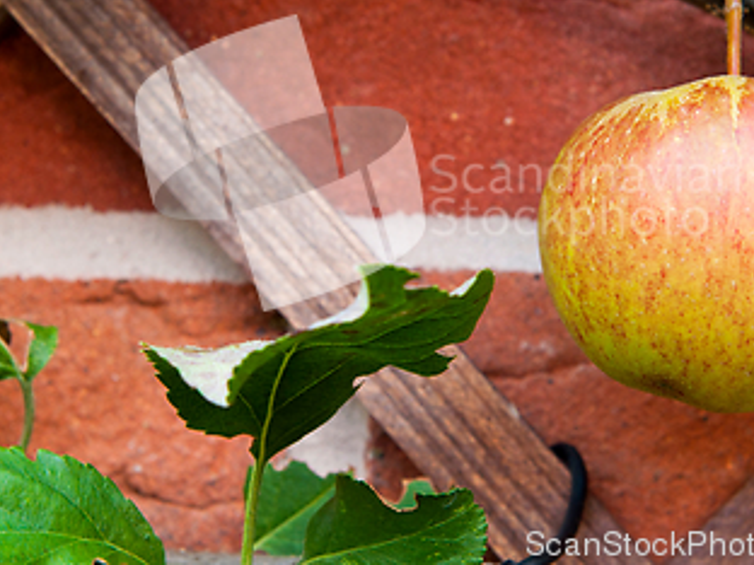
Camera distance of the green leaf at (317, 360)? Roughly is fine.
About 21 cm
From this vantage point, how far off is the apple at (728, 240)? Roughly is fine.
About 23 cm
